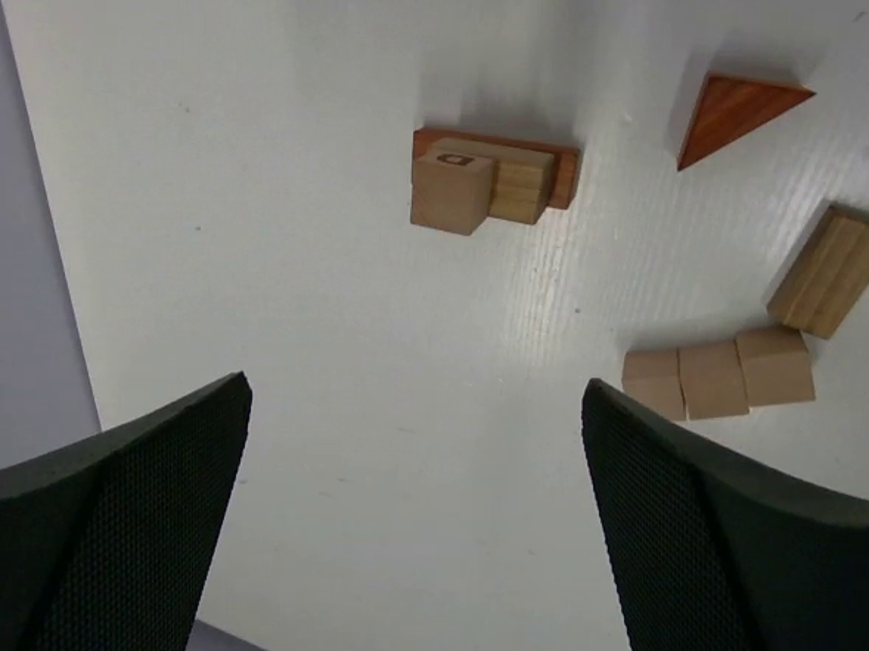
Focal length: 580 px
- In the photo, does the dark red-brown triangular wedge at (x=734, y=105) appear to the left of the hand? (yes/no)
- no
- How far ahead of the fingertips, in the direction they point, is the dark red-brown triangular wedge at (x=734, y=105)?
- Roughly 149 millimeters ahead of the tips.
